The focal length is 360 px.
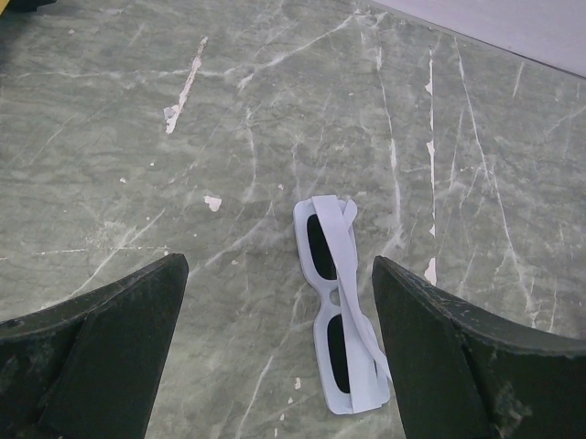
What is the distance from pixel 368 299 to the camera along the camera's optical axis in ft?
0.863

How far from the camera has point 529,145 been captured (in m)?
0.370

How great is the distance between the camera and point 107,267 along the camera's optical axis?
0.740 feet

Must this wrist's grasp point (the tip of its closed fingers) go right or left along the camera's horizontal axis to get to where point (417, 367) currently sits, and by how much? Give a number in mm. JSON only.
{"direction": "right", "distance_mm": 33}

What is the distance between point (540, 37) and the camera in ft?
1.396

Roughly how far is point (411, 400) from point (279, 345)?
14.3 cm

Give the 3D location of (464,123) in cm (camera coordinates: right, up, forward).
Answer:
(17.3, 9.8, 35.6)

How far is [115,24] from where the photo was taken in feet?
0.961

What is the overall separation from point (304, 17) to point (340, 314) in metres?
0.286

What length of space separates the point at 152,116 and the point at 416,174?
224 mm

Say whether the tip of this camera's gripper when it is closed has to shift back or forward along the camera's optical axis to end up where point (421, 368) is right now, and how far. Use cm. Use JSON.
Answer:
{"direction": "back", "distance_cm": 5.5}

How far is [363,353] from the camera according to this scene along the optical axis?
224 mm

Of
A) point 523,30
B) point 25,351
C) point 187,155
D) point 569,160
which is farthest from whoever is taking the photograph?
point 523,30

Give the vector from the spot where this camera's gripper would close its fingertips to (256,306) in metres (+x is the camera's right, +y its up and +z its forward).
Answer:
(-0.025, -0.038, 0.091)

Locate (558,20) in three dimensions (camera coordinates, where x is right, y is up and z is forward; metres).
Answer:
(0.303, 0.229, 0.404)

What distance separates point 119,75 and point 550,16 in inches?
18.07

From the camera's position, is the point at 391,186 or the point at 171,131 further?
the point at 391,186

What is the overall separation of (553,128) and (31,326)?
1.583 ft

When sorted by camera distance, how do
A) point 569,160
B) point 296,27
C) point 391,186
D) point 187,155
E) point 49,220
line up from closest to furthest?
1. point 49,220
2. point 187,155
3. point 391,186
4. point 296,27
5. point 569,160

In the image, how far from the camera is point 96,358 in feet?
0.277

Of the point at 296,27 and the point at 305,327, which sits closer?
the point at 305,327

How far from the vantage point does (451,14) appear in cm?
40.6

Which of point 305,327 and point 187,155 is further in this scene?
point 187,155

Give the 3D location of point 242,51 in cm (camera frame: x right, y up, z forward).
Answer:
(-4.4, 15.1, 31.6)

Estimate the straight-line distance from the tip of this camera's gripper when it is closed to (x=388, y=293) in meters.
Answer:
0.041

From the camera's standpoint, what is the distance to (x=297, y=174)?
28.6cm

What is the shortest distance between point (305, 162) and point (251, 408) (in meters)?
0.182
